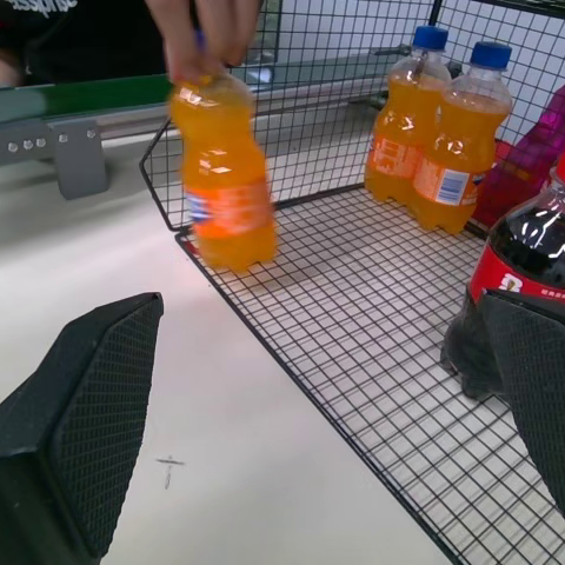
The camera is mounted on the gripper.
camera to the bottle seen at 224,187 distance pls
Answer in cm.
29.9 centimeters
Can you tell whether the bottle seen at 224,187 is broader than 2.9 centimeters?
yes
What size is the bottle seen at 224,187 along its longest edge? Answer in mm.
134 millimeters
